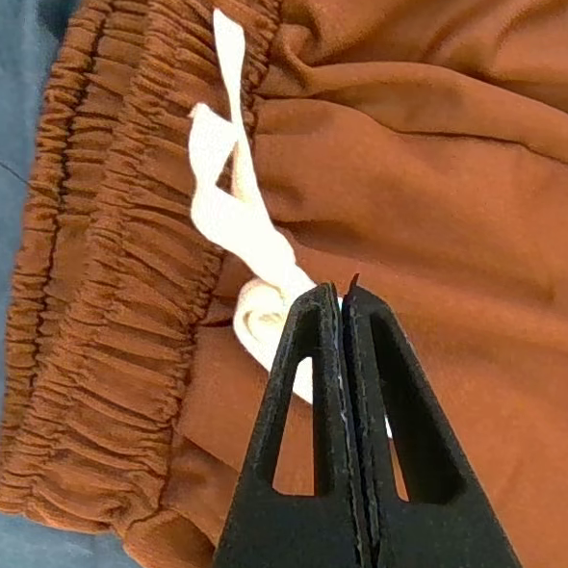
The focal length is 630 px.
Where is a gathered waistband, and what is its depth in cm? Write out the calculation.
Location: (109, 261)
Endpoints: (24, 225), (221, 262)
Apparent size = √((221 − 24)² + (262 − 225)²) = 200 px
Physical size ≈ 5.9 cm
Depth = focal length × physical size ÷ apparent size = 630 × 5.9 ÷ 200 = 18.6 cm
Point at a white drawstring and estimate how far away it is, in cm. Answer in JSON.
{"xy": [235, 204], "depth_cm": 16.0}
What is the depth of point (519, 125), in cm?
20.3
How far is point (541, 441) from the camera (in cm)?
21.0
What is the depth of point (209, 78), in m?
0.18
